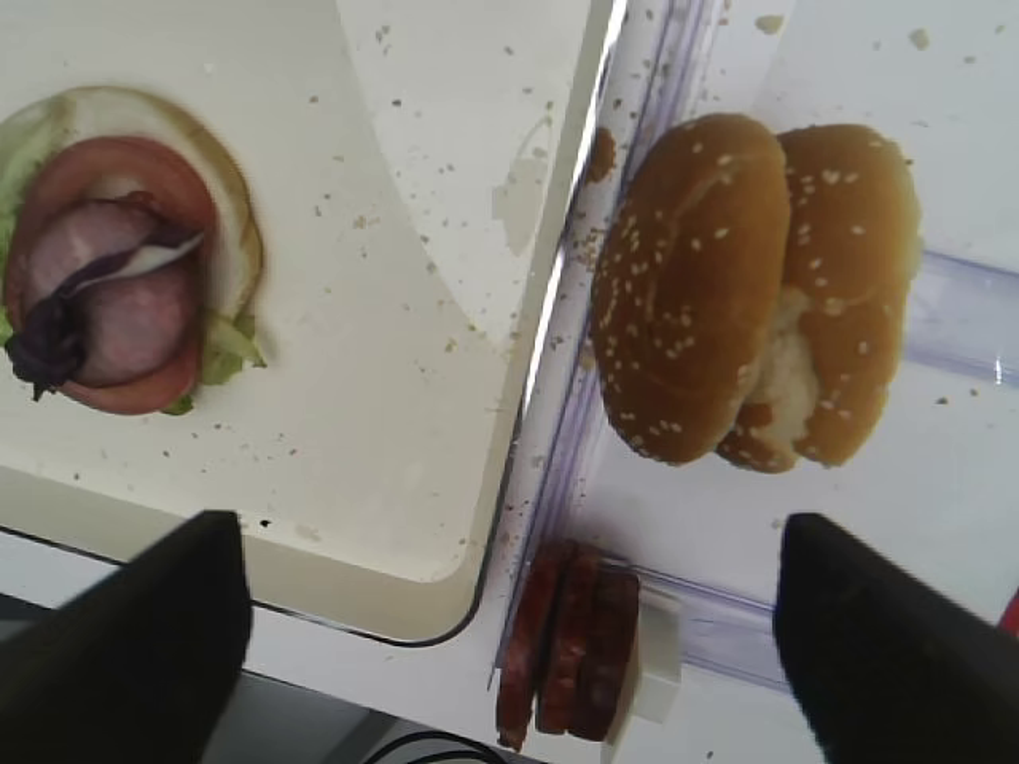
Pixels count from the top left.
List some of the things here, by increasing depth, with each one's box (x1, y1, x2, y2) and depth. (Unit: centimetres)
sesame seed bun: [591, 115, 790, 465]; 16.4 cm
sesame seed bun: [718, 126, 922, 473]; 16.5 cm
brown sausage slice: [497, 541, 576, 751]; 23.3 cm
brown sausage slice: [537, 548, 600, 735]; 23.4 cm
brown sausage slice: [570, 568, 640, 742]; 24.0 cm
brown sausage slice: [3, 137, 218, 414]; 24.2 cm
white tray: [0, 0, 607, 643]; 25.1 cm

